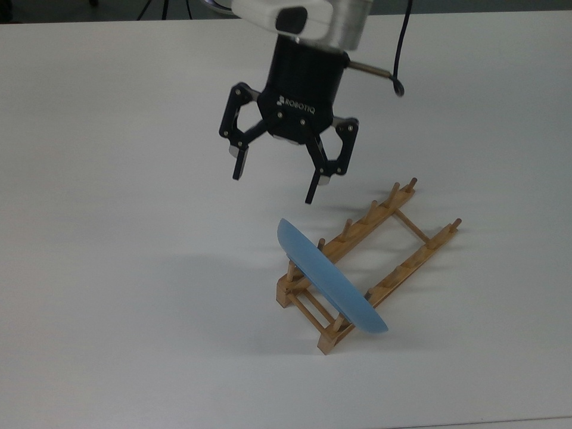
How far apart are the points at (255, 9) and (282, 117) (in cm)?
11.9
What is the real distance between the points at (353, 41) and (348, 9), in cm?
3.4
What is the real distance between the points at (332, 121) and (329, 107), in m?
0.017
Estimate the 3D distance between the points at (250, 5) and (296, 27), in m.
0.045
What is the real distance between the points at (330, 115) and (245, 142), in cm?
9.8
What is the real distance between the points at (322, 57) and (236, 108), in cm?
11.0
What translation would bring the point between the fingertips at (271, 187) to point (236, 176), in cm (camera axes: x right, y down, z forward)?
-4.0, -1.3, -0.6
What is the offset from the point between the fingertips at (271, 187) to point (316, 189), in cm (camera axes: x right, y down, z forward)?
5.0, 0.3, -1.5
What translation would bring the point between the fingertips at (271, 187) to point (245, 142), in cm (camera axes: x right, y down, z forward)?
-2.9, -4.8, -2.8
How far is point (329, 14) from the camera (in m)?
0.485
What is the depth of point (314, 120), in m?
0.559
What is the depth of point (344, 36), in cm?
50.3
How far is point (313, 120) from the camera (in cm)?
55.9
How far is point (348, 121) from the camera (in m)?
0.560
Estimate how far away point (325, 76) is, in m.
0.522
